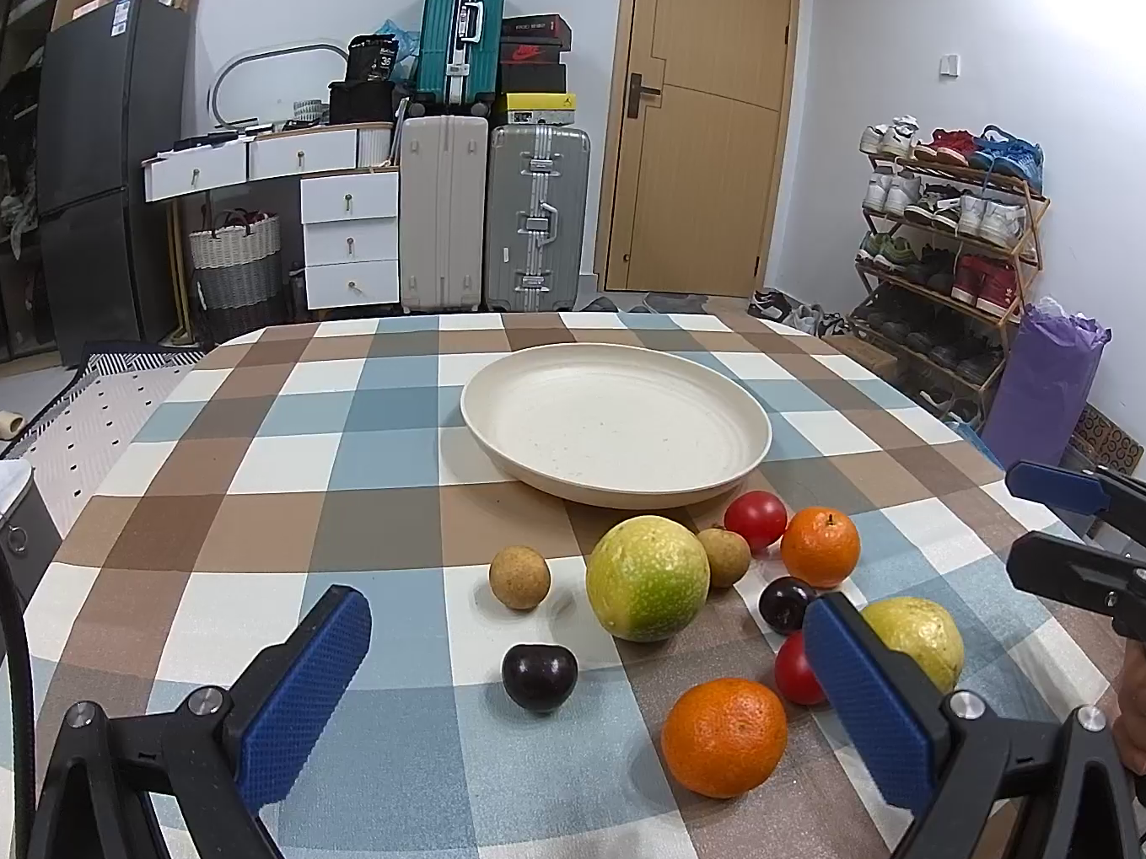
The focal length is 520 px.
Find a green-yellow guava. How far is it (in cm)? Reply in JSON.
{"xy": [646, 578], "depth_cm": 20.5}
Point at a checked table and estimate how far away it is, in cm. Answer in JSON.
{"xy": [279, 502], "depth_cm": 28.8}
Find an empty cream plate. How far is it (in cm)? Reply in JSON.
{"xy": [616, 469], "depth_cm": 35.2}
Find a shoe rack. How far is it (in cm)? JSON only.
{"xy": [949, 249], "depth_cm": 155.6}
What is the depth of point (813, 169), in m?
2.44
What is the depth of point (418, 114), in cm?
169.6
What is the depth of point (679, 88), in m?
2.24
